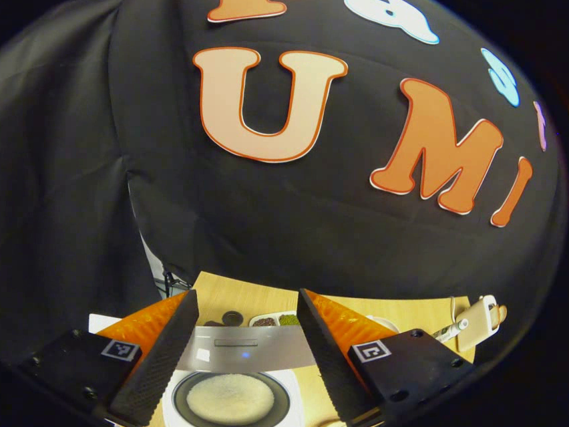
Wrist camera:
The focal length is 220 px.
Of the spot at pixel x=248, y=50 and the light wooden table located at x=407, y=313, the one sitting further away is the light wooden table located at x=407, y=313.
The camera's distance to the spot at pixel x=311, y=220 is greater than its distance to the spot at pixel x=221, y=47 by 0.26 m.
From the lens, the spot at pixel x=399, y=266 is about 0.61 m away.
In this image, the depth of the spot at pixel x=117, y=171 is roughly 0.50 m.
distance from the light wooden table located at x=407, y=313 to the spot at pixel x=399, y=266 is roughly 0.20 m
